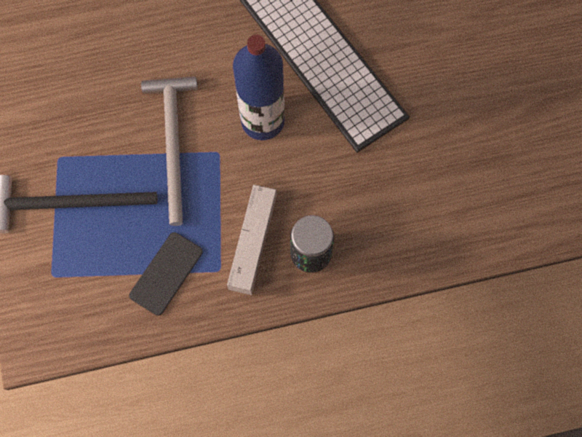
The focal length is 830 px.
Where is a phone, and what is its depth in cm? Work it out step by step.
Position in the image: (166, 274)
Endpoints: (143, 307), (188, 240)
Apparent span = √((188 − 143)² + (307 − 240)²) = 81 px
Physical span ≈ 15.1 cm
Depth = focal length × physical span / apparent span = 830 × 15.1 / 81 = 154.7 cm
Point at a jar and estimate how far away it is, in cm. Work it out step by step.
Position in the image: (311, 244)
Endpoints: (290, 244), (333, 244)
Apparent span = 333 − 290 = 43 px
Physical span ≈ 7.5 cm
Depth = focal length × physical span / apparent span = 830 × 7.5 / 43 = 144.8 cm
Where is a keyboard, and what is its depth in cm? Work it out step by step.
Position in the image: (329, 68)
Endpoints: (300, 78), (349, 40)
Apparent span = √((349 − 300)² + (78 − 40)²) = 62 px
Physical span ≈ 13.1 cm
Depth = focal length × physical span / apparent span = 830 × 13.1 / 62 = 175.4 cm
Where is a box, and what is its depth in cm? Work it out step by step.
Position in the image: (252, 239)
Endpoints: (239, 291), (265, 187)
Apparent span = √((265 − 239)² + (291 − 187)²) = 107 px
Physical span ≈ 20.5 cm
Depth = focal length × physical span / apparent span = 830 × 20.5 / 107 = 159.0 cm
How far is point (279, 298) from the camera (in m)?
1.56
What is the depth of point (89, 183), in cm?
162.6
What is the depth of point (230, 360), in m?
2.41
